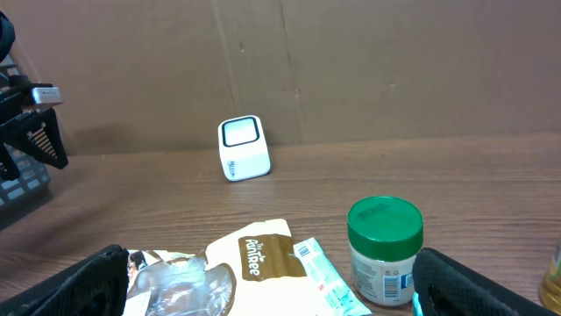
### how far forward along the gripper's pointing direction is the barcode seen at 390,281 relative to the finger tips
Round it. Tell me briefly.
I'd say 11 cm.

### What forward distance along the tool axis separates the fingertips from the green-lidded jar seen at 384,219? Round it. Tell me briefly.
14 cm from the fingertips.

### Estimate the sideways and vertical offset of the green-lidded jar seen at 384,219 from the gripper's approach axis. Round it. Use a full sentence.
It's 9 cm right and 9 cm down in the gripper's frame.

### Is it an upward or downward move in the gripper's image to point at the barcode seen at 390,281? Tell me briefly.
It's down.

